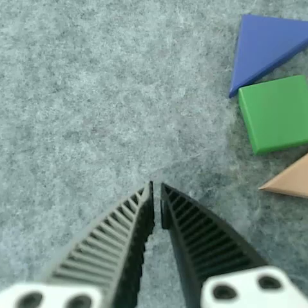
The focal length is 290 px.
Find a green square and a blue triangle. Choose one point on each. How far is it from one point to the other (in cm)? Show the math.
Green square: pixel (281, 112), depth ~ 14.6 cm
Blue triangle: pixel (272, 42), depth ~ 15.5 cm
Difference across the image ~ 3.9 cm
Depth difference = 15.5 - 14.6 = 0.9 cm
Distance = sqrt(difference across the image**2 + depth difference**2) = sqrt(3.9**2 + 0.9**2) = 4.0 cm
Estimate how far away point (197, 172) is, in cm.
15.2
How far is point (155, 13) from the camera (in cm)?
17.3
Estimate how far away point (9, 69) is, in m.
0.17
